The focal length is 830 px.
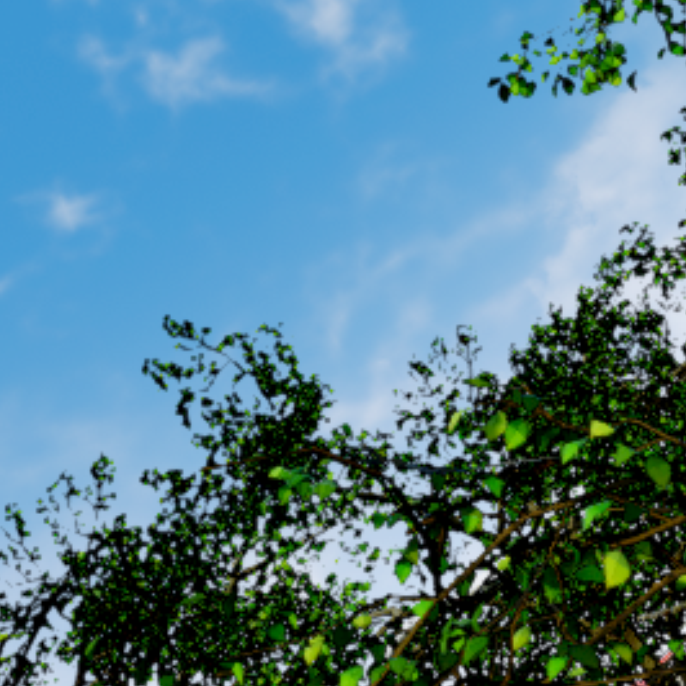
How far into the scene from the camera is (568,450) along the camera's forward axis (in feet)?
10.0

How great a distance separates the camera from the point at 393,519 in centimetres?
388

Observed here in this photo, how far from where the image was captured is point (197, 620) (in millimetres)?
16204

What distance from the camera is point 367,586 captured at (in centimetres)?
1162

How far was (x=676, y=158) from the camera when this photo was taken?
1135 cm

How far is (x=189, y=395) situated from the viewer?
570 inches

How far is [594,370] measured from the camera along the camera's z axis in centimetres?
1870
